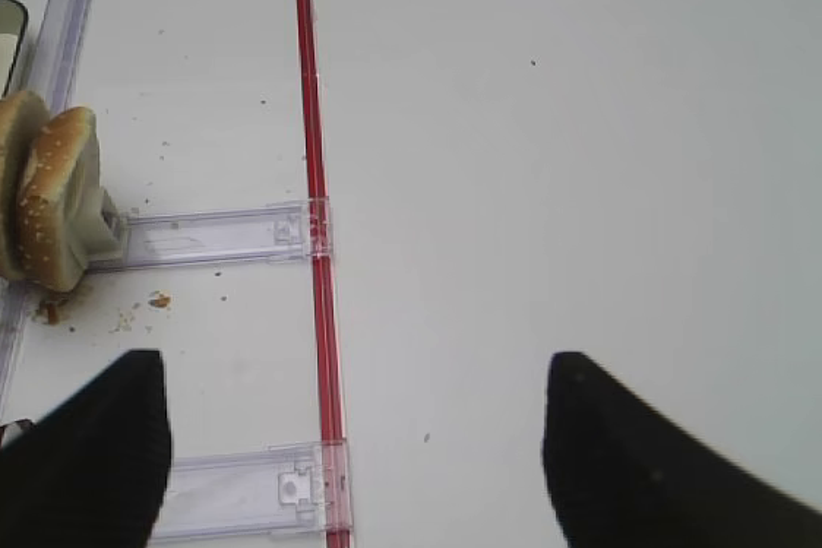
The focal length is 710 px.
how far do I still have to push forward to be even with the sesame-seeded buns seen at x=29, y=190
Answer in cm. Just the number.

16.6

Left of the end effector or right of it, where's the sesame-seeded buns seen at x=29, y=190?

left

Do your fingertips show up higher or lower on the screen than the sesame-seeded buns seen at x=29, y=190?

lower

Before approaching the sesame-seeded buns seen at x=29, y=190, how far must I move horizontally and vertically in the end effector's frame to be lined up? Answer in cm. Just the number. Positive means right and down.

[-12.7, 2.3]

